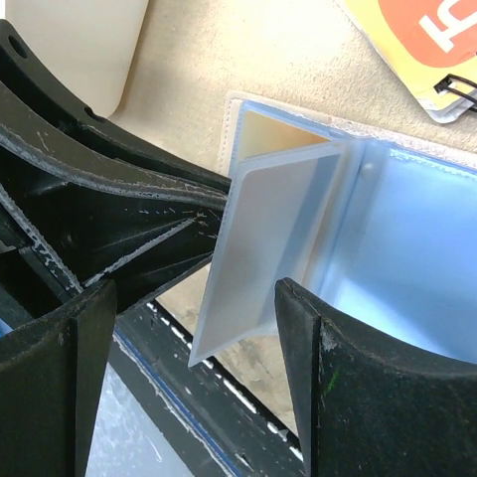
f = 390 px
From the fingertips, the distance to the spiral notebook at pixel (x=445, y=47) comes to 11.0 cm.
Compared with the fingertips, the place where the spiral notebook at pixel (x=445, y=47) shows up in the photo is higher.
